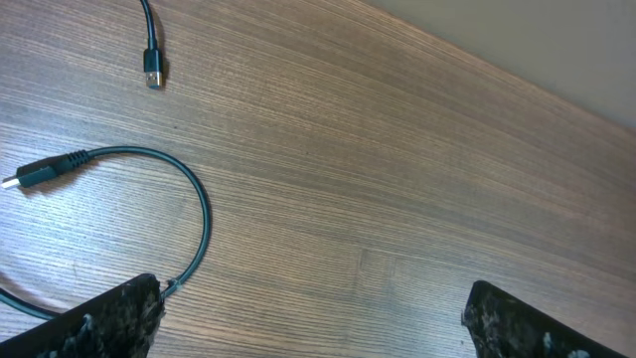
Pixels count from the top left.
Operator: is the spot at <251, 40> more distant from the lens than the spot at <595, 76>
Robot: Nope
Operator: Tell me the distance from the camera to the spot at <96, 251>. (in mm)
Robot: About 238 mm
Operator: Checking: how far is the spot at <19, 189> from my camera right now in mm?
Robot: About 232 mm
